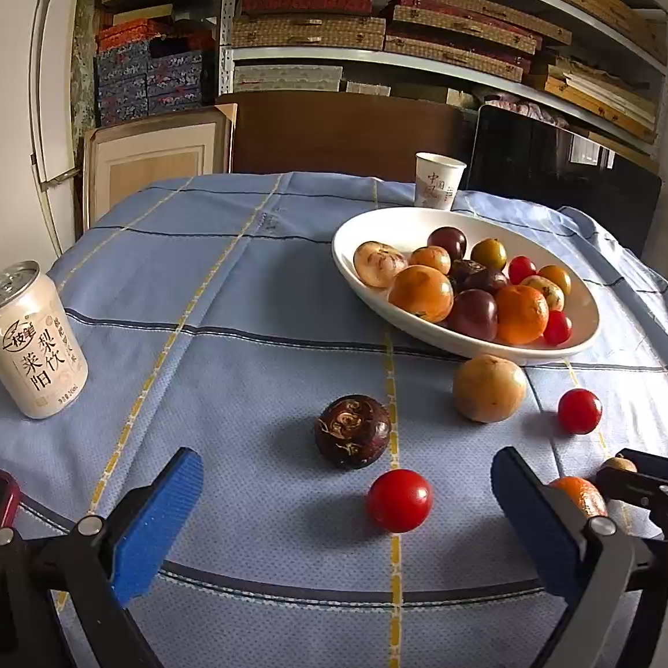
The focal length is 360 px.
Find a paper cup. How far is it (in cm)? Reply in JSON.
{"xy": [438, 181], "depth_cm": 43.3}
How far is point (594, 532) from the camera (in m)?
0.060
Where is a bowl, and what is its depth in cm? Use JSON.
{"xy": [352, 267], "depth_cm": 27.8}
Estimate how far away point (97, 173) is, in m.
1.009
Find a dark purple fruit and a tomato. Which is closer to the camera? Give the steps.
Dark purple fruit: pixel (353, 430), depth ≈ 17.6 cm
Tomato: pixel (399, 501), depth ≈ 14.5 cm
Comparison: 14.5 < 17.6
Closer to the camera: tomato
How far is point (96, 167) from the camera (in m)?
0.996
